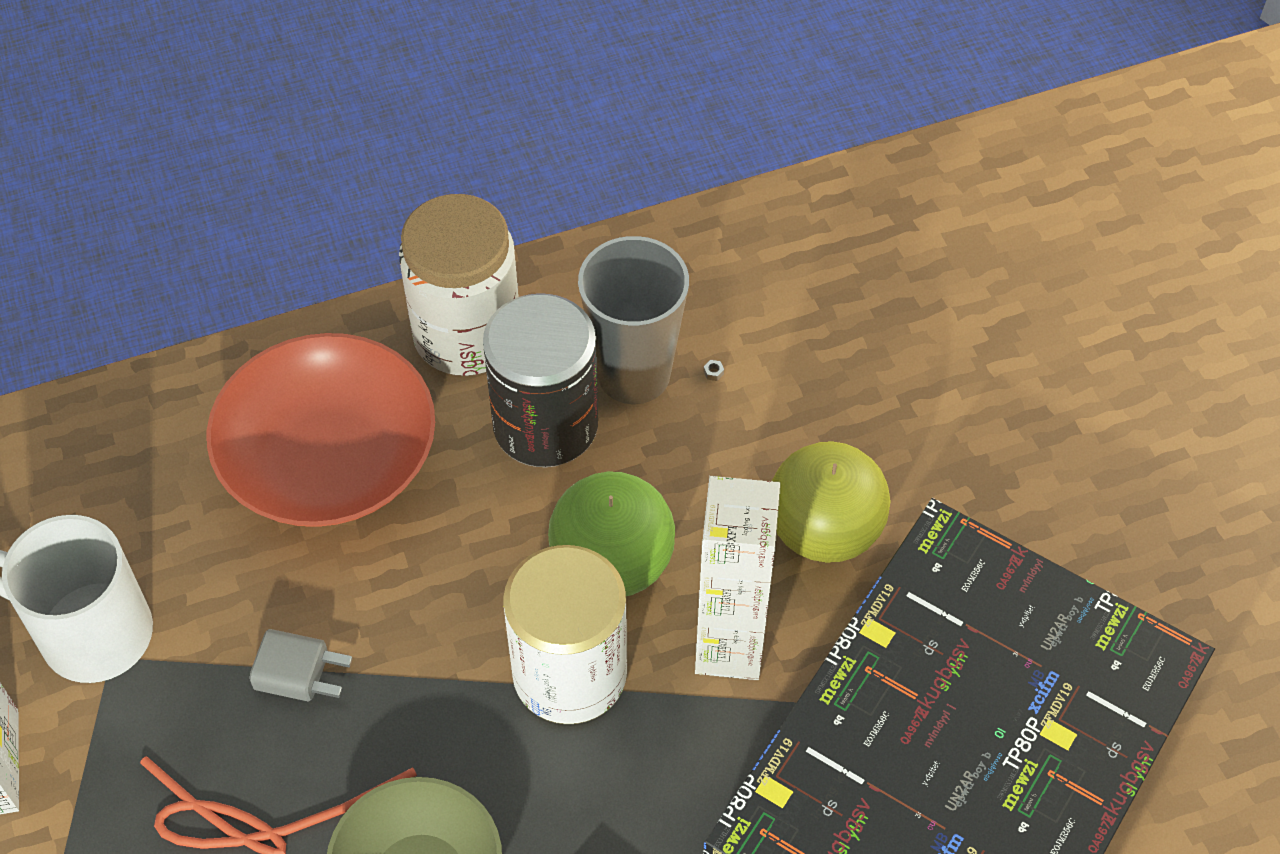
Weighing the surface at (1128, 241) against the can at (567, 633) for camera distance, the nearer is the can at (567, 633).
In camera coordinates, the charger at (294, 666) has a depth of 124 cm.
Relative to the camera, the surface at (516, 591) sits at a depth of 117 cm.
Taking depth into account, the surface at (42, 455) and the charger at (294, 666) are 26 cm apart.
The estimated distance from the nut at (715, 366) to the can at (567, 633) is 30 cm.
